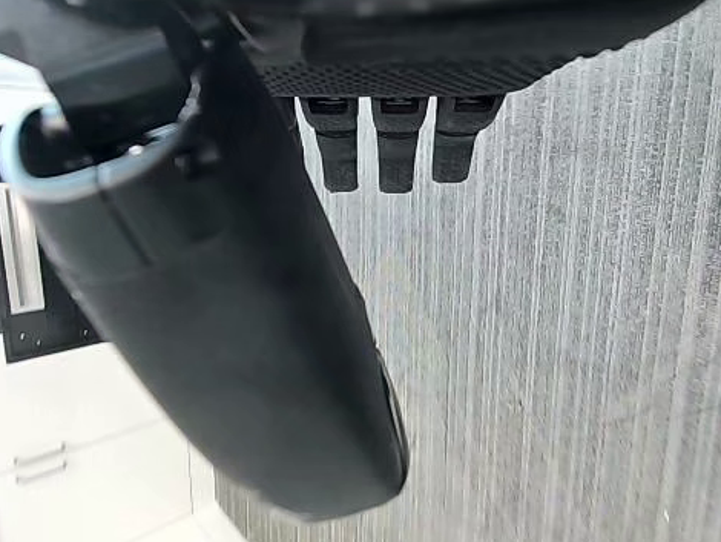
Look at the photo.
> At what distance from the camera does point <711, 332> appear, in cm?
It's roughly 55.3 centimetres from the lens.
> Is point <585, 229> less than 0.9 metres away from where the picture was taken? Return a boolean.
True
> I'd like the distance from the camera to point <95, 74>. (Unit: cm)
Somewhere near 4.9 centimetres.
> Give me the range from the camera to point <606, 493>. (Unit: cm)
68.7 centimetres or so.
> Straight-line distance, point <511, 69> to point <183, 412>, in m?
I'd say 0.067 metres.
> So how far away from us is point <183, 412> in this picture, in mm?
Its depth is about 64 millimetres.
